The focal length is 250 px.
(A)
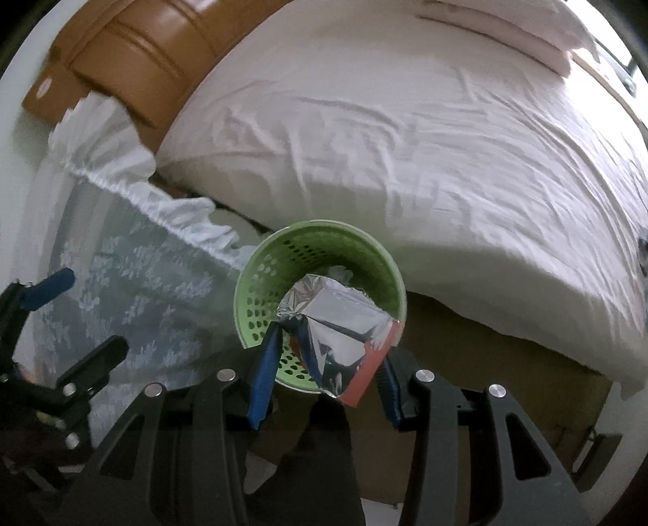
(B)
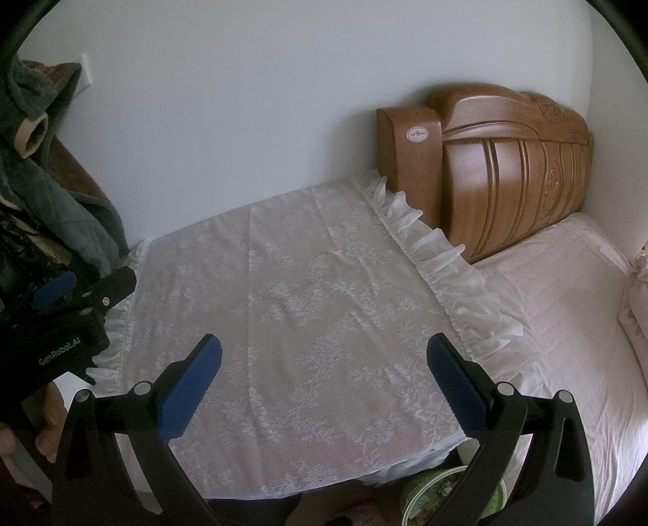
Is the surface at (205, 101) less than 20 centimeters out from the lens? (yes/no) no
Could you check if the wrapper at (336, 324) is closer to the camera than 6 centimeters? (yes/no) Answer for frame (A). no
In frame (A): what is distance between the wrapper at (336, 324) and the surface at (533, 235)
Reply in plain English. I get 44.9 centimeters.
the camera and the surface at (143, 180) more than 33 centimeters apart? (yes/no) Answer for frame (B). yes
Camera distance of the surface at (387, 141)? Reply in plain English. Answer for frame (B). I'd say 48.7 centimeters.
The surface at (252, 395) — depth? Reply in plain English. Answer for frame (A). Approximately 7.1 centimeters.
